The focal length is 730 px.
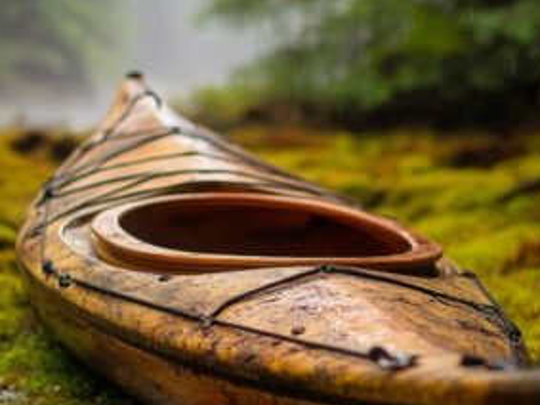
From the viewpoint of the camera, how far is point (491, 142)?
8.02 meters

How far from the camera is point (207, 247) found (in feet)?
11.7

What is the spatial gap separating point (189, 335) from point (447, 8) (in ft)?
23.6

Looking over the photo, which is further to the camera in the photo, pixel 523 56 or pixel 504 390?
pixel 523 56

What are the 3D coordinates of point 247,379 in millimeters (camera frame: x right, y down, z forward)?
(-57, 432, 1772)

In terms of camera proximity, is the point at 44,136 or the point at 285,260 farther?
the point at 44,136

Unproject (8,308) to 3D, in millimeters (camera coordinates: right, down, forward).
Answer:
(-1342, 543, 3669)

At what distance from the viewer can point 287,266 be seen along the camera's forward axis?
2.25 m

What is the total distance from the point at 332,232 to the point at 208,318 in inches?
57.5

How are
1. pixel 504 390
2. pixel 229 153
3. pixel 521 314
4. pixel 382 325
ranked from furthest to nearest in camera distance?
pixel 229 153 → pixel 521 314 → pixel 382 325 → pixel 504 390

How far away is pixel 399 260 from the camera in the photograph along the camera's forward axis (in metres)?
2.40

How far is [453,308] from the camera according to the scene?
2154mm

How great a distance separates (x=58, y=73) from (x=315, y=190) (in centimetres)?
2167

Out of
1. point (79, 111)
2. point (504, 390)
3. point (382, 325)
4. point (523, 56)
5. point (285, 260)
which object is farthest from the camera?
point (79, 111)

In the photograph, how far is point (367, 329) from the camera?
1.76 m

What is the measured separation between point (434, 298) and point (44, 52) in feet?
73.5

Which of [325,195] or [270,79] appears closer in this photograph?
[325,195]

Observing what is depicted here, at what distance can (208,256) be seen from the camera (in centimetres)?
235

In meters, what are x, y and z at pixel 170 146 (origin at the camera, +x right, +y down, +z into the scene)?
(-0.55, -0.31, 4.03)

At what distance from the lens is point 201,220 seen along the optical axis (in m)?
3.52

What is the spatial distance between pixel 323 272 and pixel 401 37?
6.45 m

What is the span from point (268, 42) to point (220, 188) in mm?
6519

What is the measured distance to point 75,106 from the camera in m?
24.1
